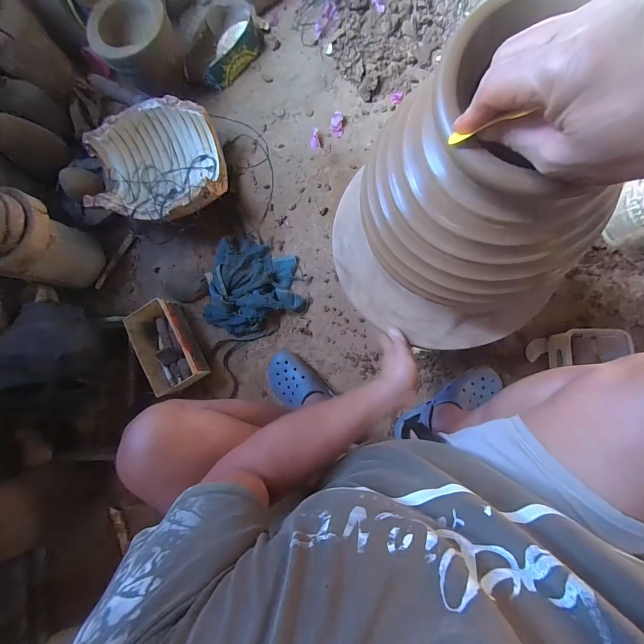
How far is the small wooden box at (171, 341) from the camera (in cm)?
83.4
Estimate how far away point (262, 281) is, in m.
0.798
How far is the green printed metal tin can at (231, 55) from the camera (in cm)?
93.1
